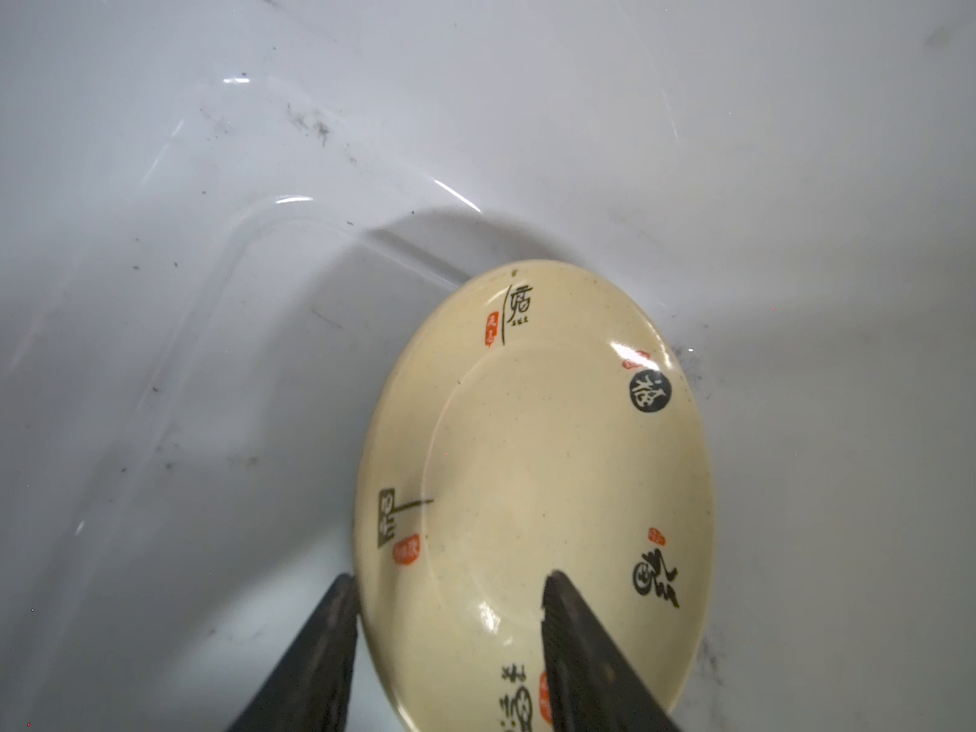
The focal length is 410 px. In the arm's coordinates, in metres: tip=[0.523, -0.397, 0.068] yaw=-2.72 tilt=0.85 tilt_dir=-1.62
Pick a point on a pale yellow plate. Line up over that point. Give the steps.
Pale yellow plate: at (533, 483)
Going straight down, the gripper lands at: (412, 577)
Error right in the image ≈ 0.047 m
Error up in the image ≈ 0.023 m
Image right, in the arm's axes = (cos(yaw), sin(yaw)) = (cos(-2.72), sin(-2.72)) = (-0.912, -0.409)
Image up, in the arm's axes = (-sin(yaw), cos(yaw)) = (0.409, -0.912)
Move = error right × image right + error up × image up = 0.047 × (-0.912, -0.409) + 0.023 × (0.409, -0.912) = (-0.033, -0.040) m
Target = tip + move = (0.523, -0.397) + (-0.033, -0.040) = (0.490, -0.437) m
Length of the move = √((-0.033)² + (-0.040)²) = 0.052 m
Already lined up (within 0.02 m)? 0.052 ≥ 0.02, so no
